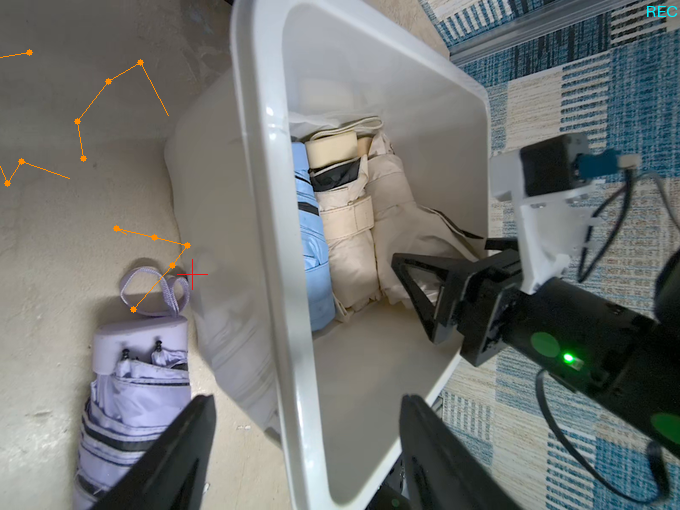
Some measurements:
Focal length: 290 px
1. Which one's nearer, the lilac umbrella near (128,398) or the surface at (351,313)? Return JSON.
{"result": "lilac umbrella near (128,398)"}
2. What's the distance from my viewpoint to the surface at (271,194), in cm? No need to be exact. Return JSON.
{"result_cm": 9}
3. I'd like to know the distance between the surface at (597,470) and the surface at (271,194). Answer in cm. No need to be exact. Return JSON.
{"result_cm": 71}
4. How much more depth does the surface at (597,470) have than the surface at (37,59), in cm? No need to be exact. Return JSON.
{"result_cm": 39}
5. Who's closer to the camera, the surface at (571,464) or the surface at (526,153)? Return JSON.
{"result": "surface at (526,153)"}
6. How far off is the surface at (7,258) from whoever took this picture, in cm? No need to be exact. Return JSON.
{"result_cm": 13}
